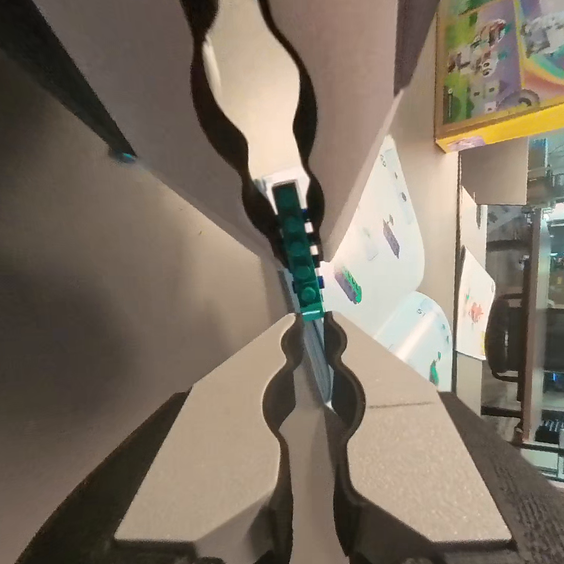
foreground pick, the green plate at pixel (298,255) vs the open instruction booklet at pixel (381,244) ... green plate
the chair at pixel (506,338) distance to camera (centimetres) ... 265
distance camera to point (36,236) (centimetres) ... 12
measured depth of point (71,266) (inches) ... 5
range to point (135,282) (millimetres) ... 142
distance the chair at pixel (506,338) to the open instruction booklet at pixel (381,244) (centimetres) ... 284
